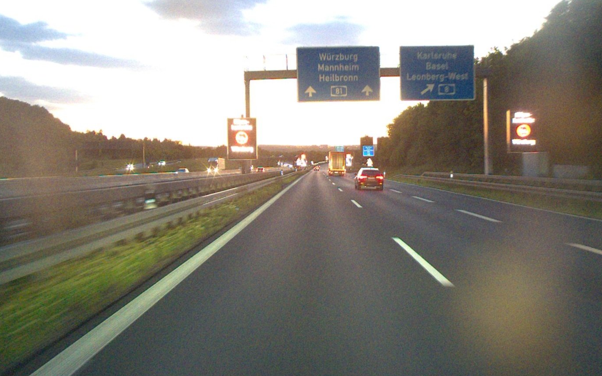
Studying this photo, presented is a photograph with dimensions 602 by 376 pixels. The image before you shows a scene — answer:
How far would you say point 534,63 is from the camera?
51.0m

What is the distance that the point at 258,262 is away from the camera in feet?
37.4

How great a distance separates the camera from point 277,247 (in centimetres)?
1358

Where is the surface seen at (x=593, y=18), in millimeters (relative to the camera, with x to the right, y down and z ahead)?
(17608, -9706, 41505)

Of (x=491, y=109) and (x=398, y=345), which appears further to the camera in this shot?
(x=491, y=109)

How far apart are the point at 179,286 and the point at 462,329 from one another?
394cm

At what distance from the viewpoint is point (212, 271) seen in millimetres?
10517

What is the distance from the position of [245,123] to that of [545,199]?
18.3m

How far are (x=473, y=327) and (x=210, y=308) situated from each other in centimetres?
278

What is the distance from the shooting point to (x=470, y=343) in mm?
6257

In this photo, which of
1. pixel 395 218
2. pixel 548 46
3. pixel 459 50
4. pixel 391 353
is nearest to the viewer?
pixel 391 353

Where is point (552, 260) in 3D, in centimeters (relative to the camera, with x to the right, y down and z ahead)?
(430, 118, 1193)

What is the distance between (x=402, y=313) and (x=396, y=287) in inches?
70.3

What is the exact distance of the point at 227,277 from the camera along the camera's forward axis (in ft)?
32.7

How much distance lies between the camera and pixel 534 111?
42.3 metres

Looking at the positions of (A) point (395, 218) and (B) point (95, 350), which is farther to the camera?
(A) point (395, 218)

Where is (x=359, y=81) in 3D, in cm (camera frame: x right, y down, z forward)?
(382, -670, 4628)

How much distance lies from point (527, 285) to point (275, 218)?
12380 millimetres

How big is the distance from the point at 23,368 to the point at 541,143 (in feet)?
141

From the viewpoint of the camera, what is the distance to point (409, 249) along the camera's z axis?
1340cm

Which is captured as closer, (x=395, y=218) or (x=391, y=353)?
(x=391, y=353)

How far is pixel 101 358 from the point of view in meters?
5.74

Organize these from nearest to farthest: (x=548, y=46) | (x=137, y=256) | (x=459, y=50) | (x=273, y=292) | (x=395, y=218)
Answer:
(x=273, y=292) → (x=137, y=256) → (x=395, y=218) → (x=459, y=50) → (x=548, y=46)
